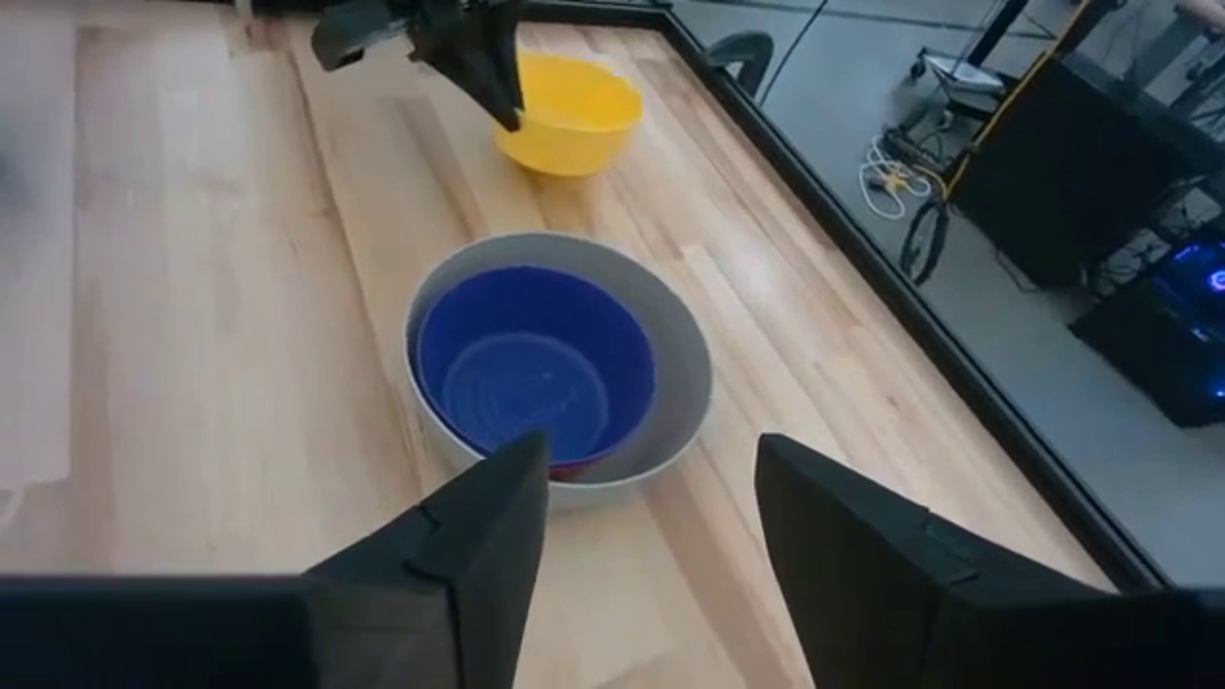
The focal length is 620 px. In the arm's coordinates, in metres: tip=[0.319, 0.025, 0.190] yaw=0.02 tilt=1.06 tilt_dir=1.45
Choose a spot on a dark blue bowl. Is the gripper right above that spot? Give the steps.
Dark blue bowl: pixel (536, 374)
Where the gripper would land: (513, 685)
Error right in the picture ≈ -0.004 m
Error up in the picture ≈ 0.157 m
Picture right, in the arm's axes = (cos(yaw), sin(yaw)) = (cos(0.02), sin(0.02)) = (1.000, 0.020)
Picture up, in the arm's axes = (-sin(yaw), cos(yaw)) = (-0.020, 1.000)
Move = error right · picture right + error up · picture up = -0.004 · (1.000, 0.020) + 0.157 · (-0.020, 1.000) = (-0.007, 0.157) m
Goal = tip + move = (0.319, 0.025) + (-0.007, 0.157) = (0.312, 0.182) m
Length of the move = √((-0.007)² + 0.157²) = 0.157 m
Lined up (within 0.02 m)? 0.157 ≥ 0.02, so no
